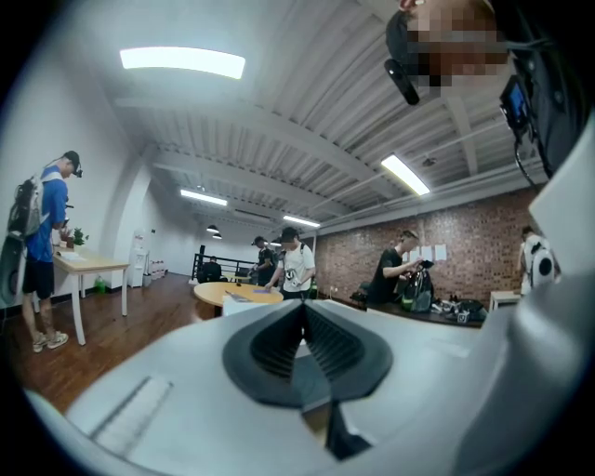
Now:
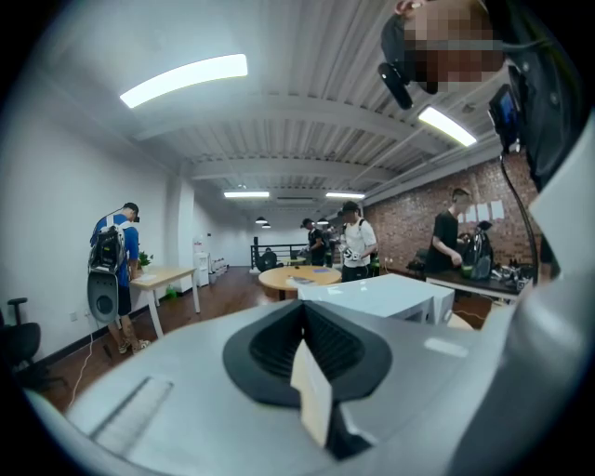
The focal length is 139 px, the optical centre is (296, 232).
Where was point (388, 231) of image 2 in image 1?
[336, 261]
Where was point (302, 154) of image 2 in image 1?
[269, 173]
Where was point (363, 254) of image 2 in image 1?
[303, 278]
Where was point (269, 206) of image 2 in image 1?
[224, 216]
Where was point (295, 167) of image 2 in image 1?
[259, 184]
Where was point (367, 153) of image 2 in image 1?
[329, 187]
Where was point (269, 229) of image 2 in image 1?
[219, 240]
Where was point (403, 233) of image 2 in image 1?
[350, 265]
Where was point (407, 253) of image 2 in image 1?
[352, 284]
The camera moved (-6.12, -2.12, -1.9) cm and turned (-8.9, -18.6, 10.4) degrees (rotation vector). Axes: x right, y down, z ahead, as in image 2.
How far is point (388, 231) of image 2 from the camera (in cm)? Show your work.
In image 1: (336, 261)
Lens distortion: too large to triangulate
Depth by eye ~ 377.5 cm
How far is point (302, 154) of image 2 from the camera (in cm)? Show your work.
In image 1: (269, 173)
Lens distortion: small
Corrected for the turn = (269, 173) rotated by (8.9, 18.6, -10.4) degrees = (301, 149)
Shift in y = 149 - 154 = -5 px, too small to triangulate
Depth by eye ~ 265.5 cm
